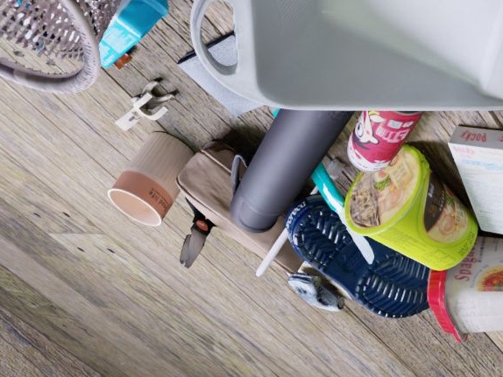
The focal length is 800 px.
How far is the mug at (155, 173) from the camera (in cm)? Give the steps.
Endpoints: (180, 139), (129, 217)
Physical span ≈ 13.1 cm
Span in pixels = √((180 − 129)² + (217 − 139)²) = 93 px
Depth = focal length × physical span / span in pixels = 800 × 13.1 / 93 = 112.7 cm
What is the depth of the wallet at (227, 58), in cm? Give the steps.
Endpoints: (209, 43), (240, 116)
Physical span ≈ 8.9 cm
Span in pixels = √((240 − 209)² + (116 − 43)²) = 79 px
Depth = focal length × physical span / span in pixels = 800 × 8.9 / 79 = 90.1 cm
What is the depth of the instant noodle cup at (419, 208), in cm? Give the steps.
Endpoints: (364, 171), (447, 270)
Physical span ≈ 14.3 cm
Span in pixels = √((447 − 364)² + (270 − 171)²) = 129 px
Depth = focal length × physical span / span in pixels = 800 × 14.3 / 129 = 88.7 cm
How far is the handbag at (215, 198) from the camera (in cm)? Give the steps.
Endpoints: (202, 147), (293, 272)
Physical span ≈ 20.3 cm
Span in pixels = √((293 − 202)² + (272 − 147)²) = 155 px
Depth = focal length × physical span / span in pixels = 800 × 20.3 / 155 = 104.8 cm
